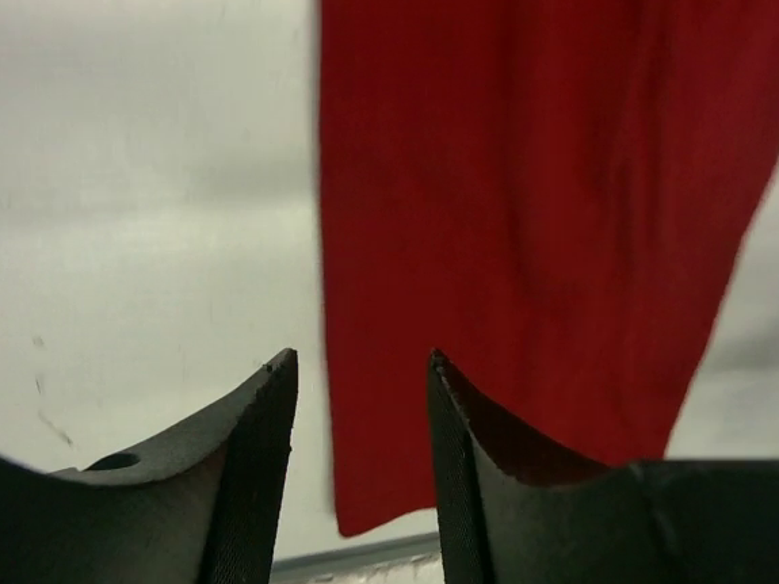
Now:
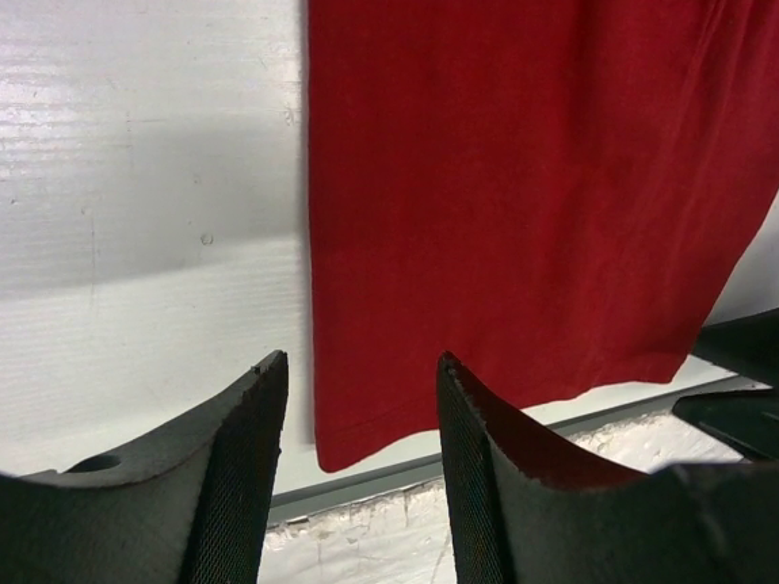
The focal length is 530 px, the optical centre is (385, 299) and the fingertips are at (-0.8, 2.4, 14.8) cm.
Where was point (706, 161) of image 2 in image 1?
[635, 302]
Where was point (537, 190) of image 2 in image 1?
[494, 329]
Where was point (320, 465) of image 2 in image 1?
[339, 529]
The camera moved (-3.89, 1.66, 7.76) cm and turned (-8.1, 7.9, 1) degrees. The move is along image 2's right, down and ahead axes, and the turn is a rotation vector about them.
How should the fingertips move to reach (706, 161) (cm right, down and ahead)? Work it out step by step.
Match in image 1: (635, 302)
Lens distortion: small
With the camera's turn undone = (635, 302) rotated by (8.1, -7.9, -1) degrees = (552, 225)
Parallax in x = 552 - 706 = -154 px
Pixels from centre = 552 - 385 = 167 px
Depth = (focal length · move right - pixels from centre · move ahead) / parallax = (530 · (-3.89) - 167 · 7.76) / (-154) = (-2061.7 - 1295.92) / (-154) = -3357.62 / (-154) = 21.8 cm
Right of the camera ≈ 13.4 cm
Down from the camera ≈ -5.7 cm
Offset = (right, down, depth) - fingertips = (13.4, -5.7, 21.8) - (-0.8, 2.4, 14.8) = (14.2, -8.1, 7.0) cm
Between the fingers? no
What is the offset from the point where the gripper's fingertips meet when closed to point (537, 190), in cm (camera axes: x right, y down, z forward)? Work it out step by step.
Match in image 1: (494, 329)
Lens distortion: small
With the camera's turn undone = (494, 329) rotated by (8.1, -7.9, -1) degrees = (419, 253)
Parallax in x = 419 - 537 = -118 px
Pixels from centre = 419 - 385 = 34 px
Depth = (focal length · move right - pixels from centre · move ahead) / parallax = (530 · (-3.89) - 34 · 7.76) / (-118) = (-2061.7 - 263.84) / (-118) = -2325.54 / (-118) = 19.7 cm
Right of the camera = (x - centre x) · depth / focal length = (537 - 385) · 19.7 / 530 = 5.6 cm
Down from the camera = (y - centre y) · depth / focal length = (190 - 299) · 19.7 / 530 = -4.1 cm
Offset = (right, down, depth) - fingertips = (5.6, -4.1, 19.7) - (-0.8, 2.4, 14.8) = (6.4, -6.5, 4.9) cm
Between the fingers? no
